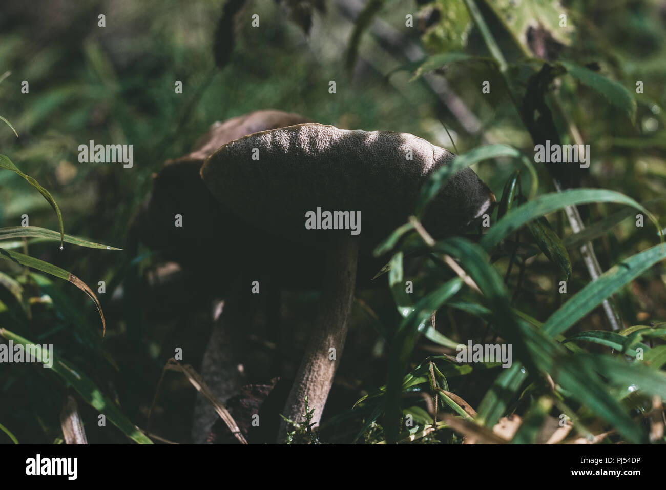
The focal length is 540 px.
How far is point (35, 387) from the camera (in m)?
0.184
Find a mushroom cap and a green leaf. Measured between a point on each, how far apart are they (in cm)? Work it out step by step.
Mushroom cap: pixel (339, 181), depth ≈ 15.4 cm
Green leaf: pixel (554, 204), depth ≈ 13.4 cm
Gap in the image plane ≈ 5.4 cm
Depth gap = 15.4 - 13.4 = 2.0 cm
Straight-line distance = √(gap in the image plane² + depth gap²) = √(5.4² + 2.0²) = 5.8 cm
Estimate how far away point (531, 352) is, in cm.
12.2
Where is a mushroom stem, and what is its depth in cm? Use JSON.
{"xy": [325, 334], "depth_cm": 18.0}
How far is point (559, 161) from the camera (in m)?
0.200
